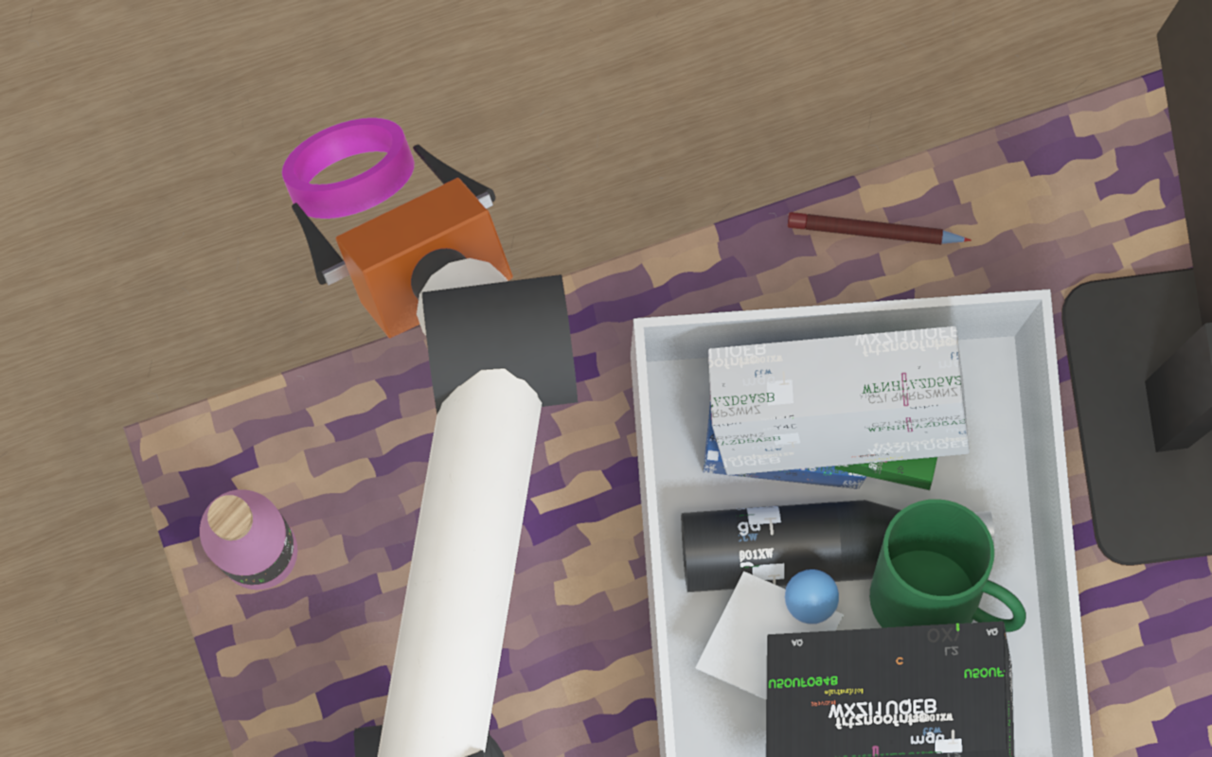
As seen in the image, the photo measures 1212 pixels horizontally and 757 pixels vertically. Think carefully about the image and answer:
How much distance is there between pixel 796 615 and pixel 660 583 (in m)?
0.124

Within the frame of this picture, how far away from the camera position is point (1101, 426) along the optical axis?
2.772 meters

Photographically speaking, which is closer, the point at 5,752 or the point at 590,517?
the point at 590,517

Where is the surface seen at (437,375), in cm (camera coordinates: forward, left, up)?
(237.4, 10.9, 0.2)

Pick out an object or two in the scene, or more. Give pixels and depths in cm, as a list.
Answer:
- box (838, 400): 258.0 cm

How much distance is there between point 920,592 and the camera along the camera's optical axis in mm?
2606

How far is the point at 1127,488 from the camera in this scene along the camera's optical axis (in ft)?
9.071

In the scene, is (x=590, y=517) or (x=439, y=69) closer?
(x=590, y=517)

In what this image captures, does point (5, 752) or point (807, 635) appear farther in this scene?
point (5, 752)

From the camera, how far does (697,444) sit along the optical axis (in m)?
2.774

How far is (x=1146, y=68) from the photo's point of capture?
12.217 ft

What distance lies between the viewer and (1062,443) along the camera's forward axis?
2608mm

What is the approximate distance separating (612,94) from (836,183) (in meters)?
0.934

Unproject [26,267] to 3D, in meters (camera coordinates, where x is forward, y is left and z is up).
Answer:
(3.684, 0.585, 0.112)

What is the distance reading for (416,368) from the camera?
109.62 inches

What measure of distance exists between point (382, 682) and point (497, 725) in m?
0.093

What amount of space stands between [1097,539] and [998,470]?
0.299ft

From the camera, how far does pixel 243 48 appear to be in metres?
3.719
